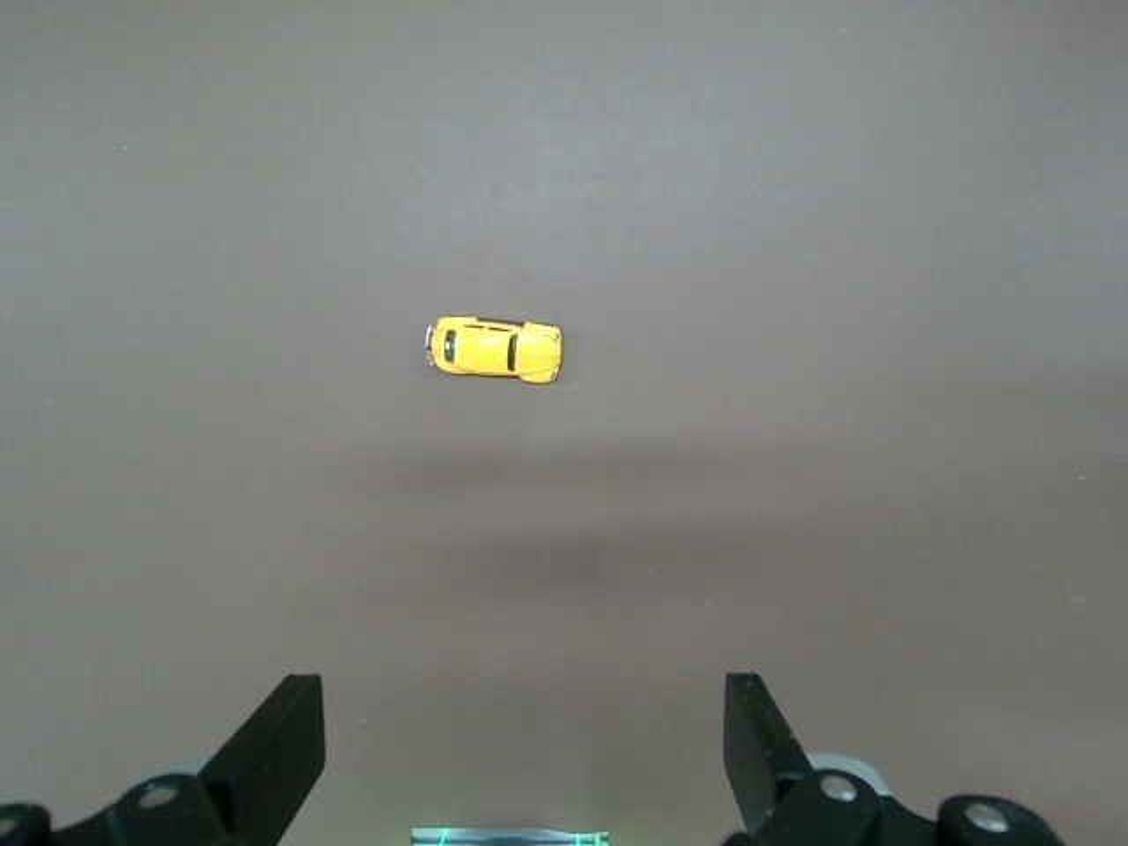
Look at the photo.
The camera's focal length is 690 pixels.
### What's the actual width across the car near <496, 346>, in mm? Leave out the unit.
43

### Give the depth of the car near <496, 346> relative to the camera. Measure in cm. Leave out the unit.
53

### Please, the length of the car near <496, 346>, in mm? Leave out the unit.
110

